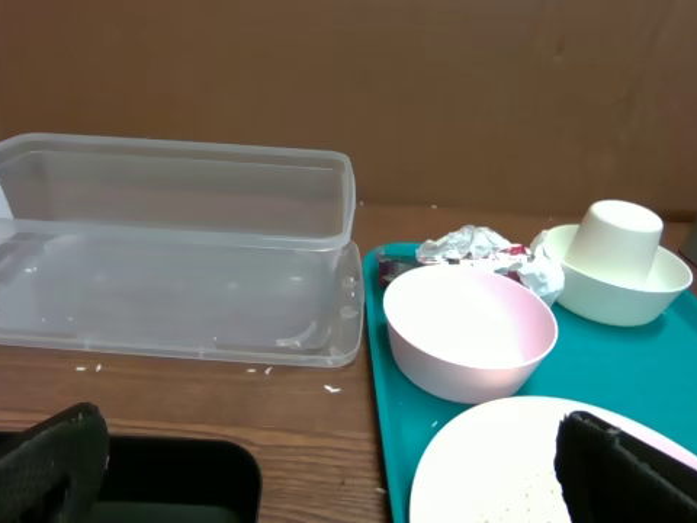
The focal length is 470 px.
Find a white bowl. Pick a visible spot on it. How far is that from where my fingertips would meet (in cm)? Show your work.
Where the fingertips would meet: pixel (328, 430), depth: about 9.5 cm
White bowl: pixel (472, 327), depth: about 37.4 cm
Forward = object depth - fingertip depth = 37.4 - 9.5 = 27.9 cm
Right of the fingertips: about 11.1 cm
Down from the fingertips: about 1.7 cm
Straight-line distance = sqrt(forward^2 + right^2 + down^2) = sqrt(27.9^2 + 11.1^2 + 1.7^2) = 30.1 cm
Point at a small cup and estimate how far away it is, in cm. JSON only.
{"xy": [617, 237], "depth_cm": 38.2}
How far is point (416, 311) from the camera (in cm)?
36.2
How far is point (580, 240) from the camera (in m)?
0.402
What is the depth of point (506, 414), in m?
0.298
